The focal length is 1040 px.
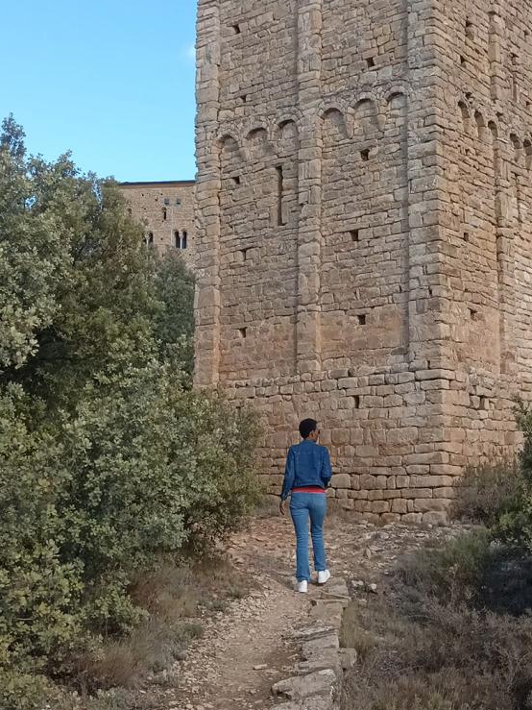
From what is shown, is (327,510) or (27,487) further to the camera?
(327,510)

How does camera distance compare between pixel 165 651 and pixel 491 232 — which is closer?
pixel 165 651

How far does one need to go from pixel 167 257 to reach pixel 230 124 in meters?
18.6

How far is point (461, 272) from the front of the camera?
13651 millimetres

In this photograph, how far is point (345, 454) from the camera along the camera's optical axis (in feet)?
45.2

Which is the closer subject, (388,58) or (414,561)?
(414,561)

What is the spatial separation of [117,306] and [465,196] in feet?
15.9

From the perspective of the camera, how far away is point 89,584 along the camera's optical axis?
8.07 metres

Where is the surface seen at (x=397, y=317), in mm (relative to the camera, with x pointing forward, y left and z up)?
(13542, -1715, 494)

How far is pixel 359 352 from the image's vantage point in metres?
13.9

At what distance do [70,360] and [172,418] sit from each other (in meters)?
3.63

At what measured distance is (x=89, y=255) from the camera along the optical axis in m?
14.0

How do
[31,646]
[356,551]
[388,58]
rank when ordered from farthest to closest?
[388,58] → [356,551] → [31,646]

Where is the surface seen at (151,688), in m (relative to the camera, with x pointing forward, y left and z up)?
(7.63, 0.78, -2.31)

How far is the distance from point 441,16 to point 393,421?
215 inches

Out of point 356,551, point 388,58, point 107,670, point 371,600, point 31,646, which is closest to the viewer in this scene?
point 31,646

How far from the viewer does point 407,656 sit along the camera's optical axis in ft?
26.3

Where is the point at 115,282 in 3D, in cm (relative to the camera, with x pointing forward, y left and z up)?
(1413, 199, 98)

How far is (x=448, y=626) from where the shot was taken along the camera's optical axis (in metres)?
8.43

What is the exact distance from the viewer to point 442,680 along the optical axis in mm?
7358

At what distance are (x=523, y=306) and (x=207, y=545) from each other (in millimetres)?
6664

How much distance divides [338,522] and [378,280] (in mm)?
3164

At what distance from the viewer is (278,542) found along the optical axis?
12.7m
